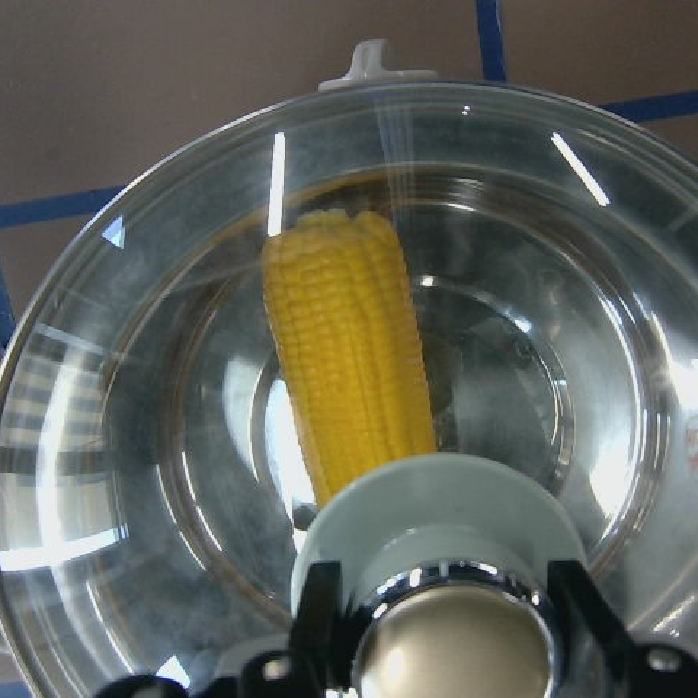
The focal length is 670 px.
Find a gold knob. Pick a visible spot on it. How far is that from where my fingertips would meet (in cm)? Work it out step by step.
Where the fingertips would meet: pixel (445, 597), depth ≈ 16.0 cm
Gold knob: pixel (458, 647), depth ≈ 13.1 cm
Forward = object depth - fingertip depth = 13.1 - 16.0 = -2.9 cm
Right of the fingertips ≈ 0.1 cm
Down from the fingertips ≈ -0.1 cm
Total distance = √(forward² + right² + down²) = √((-2.9)² + 0.1² + (-0.1)²) = 2.9 cm
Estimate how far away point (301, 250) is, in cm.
21.4
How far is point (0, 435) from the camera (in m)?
0.181
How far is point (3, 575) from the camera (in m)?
0.187
